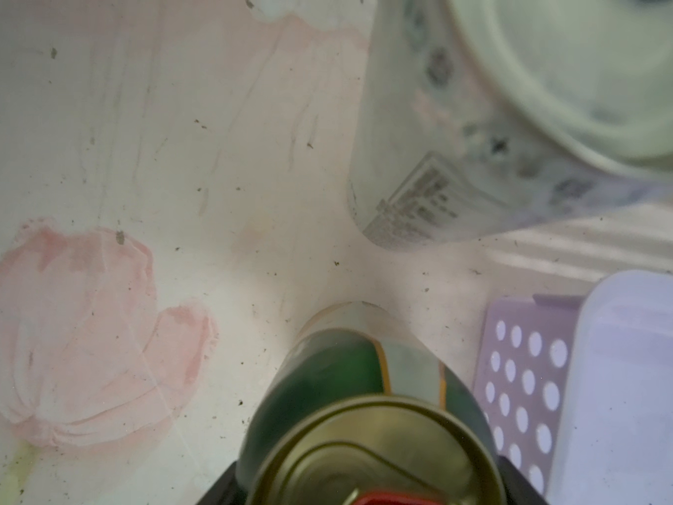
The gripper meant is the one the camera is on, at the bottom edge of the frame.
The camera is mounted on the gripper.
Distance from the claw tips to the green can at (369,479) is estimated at 3.3 cm.
